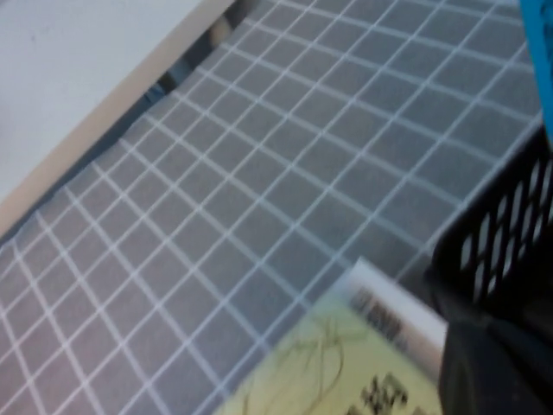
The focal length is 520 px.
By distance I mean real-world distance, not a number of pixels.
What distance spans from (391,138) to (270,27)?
0.743 ft

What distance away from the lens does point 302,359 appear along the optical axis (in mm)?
276

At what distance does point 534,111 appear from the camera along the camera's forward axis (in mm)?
370

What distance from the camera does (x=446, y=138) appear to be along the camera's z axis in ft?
1.27

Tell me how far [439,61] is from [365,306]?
0.784ft

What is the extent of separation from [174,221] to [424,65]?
9.78 inches

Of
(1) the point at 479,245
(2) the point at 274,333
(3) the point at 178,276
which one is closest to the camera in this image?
(1) the point at 479,245

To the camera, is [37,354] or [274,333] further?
[37,354]

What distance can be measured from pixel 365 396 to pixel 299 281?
0.13 meters

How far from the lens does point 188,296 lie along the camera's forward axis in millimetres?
403

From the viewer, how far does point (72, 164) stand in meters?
0.56

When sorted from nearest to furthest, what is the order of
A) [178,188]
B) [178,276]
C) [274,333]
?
1. [274,333]
2. [178,276]
3. [178,188]

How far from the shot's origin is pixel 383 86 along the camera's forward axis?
17.41 inches

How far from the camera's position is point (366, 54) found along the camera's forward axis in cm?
47.1

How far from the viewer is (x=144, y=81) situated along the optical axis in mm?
581

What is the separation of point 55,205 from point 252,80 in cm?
23.6

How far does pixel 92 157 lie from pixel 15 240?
0.369ft

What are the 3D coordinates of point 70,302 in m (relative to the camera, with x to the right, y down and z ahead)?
(-0.174, 0.071, 0.451)

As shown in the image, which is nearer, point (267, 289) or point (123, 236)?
point (267, 289)

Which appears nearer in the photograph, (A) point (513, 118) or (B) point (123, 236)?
(A) point (513, 118)

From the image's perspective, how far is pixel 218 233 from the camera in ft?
1.40

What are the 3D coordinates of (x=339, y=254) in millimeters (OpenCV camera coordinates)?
(45, 25, 369)

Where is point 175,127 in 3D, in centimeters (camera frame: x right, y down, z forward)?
(-10.0, -9.2, 52.9)
